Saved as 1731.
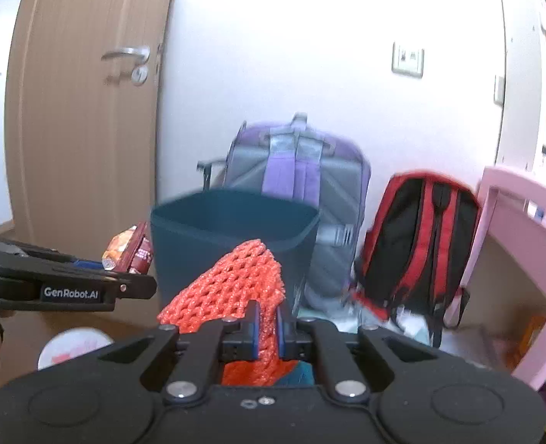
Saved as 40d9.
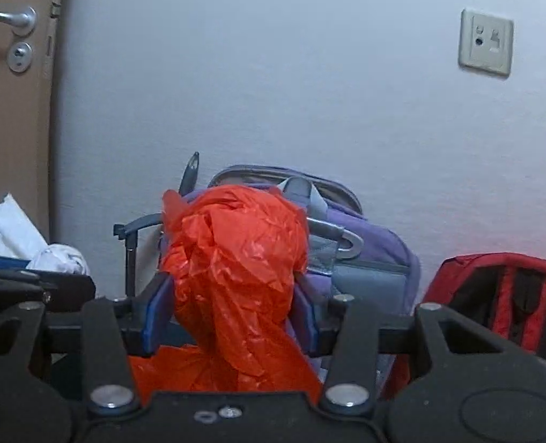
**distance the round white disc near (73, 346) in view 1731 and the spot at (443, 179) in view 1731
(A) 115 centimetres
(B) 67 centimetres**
(A) 115 centimetres

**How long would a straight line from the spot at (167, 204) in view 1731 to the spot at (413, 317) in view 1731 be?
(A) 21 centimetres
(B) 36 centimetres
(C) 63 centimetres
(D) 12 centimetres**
(C) 63 centimetres

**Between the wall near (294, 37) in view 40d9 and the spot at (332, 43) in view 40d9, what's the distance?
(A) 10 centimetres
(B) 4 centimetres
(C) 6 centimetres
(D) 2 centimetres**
(C) 6 centimetres

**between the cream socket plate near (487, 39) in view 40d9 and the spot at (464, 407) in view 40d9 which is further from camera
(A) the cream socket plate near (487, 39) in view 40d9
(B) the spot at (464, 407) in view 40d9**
(A) the cream socket plate near (487, 39) in view 40d9

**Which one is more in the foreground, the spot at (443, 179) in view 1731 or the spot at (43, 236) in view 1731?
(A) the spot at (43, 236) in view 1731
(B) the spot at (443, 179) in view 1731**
(B) the spot at (443, 179) in view 1731

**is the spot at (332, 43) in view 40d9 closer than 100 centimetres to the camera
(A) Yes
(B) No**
(A) Yes

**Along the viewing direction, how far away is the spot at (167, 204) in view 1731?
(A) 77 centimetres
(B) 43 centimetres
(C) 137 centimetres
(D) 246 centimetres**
(B) 43 centimetres

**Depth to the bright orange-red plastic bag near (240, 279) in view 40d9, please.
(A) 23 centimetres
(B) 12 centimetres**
(B) 12 centimetres

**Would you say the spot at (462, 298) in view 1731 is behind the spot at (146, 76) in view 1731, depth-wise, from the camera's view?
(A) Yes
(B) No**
(B) No

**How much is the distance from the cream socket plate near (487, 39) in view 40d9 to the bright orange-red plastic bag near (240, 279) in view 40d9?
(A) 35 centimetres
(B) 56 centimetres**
(B) 56 centimetres

